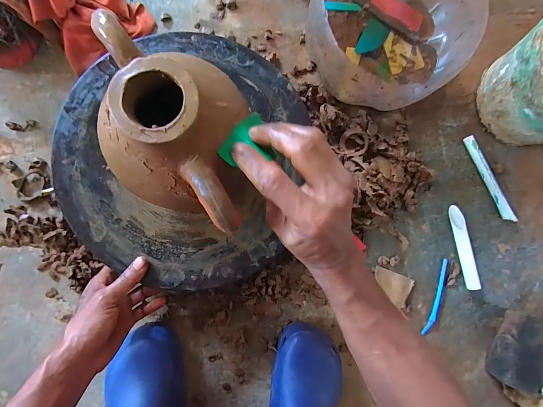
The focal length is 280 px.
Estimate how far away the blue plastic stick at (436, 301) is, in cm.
50.6
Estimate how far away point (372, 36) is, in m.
0.49
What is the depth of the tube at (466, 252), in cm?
51.5
